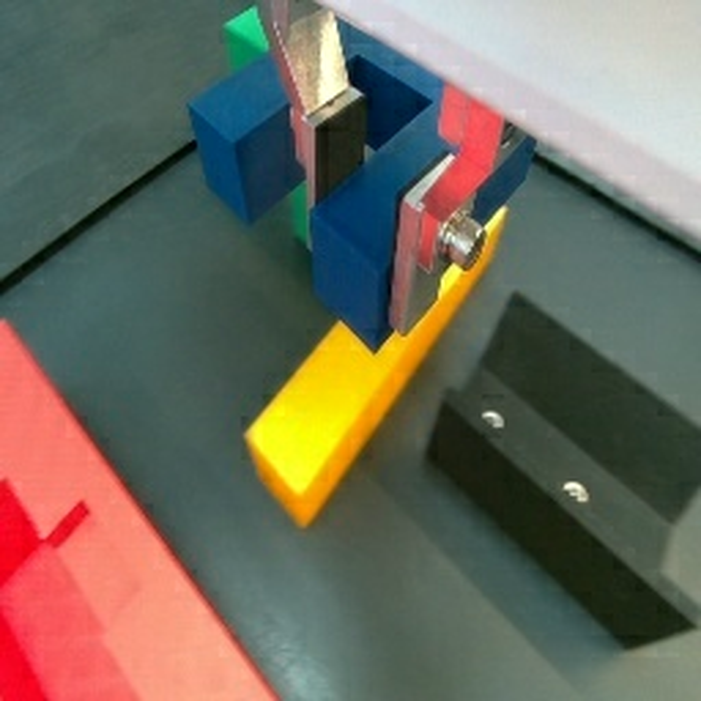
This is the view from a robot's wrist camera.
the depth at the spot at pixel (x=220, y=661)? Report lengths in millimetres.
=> 152 mm, roughly.
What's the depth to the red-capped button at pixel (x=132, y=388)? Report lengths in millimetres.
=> I'd need a view that shows the red-capped button, and this one doesn't.
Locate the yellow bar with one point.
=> (x=351, y=395)
